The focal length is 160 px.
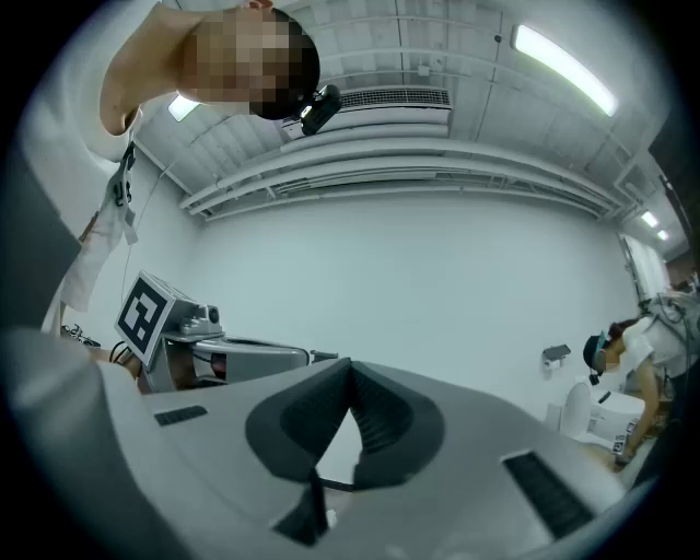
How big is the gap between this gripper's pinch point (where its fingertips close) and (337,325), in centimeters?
110.1

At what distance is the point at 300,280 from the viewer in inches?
53.01

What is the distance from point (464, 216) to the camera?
128.4cm

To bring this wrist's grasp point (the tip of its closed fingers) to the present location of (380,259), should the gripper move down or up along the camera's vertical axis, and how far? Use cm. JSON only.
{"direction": "up", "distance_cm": 18.0}

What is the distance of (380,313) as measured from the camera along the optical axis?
1.137 metres

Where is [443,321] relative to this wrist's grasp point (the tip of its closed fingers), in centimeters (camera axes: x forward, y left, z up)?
(92.4, -63.7, -26.0)

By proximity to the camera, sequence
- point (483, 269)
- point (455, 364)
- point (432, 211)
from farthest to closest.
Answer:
point (432, 211), point (483, 269), point (455, 364)

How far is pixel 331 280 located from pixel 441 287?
2.736 feet

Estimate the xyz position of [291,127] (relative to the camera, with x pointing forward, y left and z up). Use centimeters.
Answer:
(103.3, 49.8, 121.9)

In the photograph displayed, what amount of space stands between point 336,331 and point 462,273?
1.038 m

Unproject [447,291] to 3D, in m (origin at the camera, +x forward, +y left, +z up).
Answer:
(1.096, -0.696, -0.115)

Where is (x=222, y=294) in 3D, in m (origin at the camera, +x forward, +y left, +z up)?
(1.461, 1.359, -0.200)

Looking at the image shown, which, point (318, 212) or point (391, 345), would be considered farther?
point (318, 212)

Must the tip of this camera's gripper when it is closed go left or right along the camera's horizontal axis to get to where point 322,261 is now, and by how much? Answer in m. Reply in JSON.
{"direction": "left", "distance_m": 0.247}

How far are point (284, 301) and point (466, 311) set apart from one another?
139.9cm

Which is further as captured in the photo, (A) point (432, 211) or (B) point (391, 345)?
(A) point (432, 211)

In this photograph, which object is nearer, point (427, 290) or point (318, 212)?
point (427, 290)

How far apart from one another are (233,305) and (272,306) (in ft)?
1.604

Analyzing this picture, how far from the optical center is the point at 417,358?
97.9 centimetres

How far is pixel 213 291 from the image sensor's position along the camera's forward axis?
1.503 metres

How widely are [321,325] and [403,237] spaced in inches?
37.70

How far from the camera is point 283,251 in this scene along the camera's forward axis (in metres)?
1.495

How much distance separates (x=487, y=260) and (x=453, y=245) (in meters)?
0.309

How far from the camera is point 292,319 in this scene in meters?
1.234

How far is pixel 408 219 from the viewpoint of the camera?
1.372m

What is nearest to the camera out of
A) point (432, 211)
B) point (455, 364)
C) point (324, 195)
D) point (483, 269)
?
point (455, 364)

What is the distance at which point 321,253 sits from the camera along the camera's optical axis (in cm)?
140.6
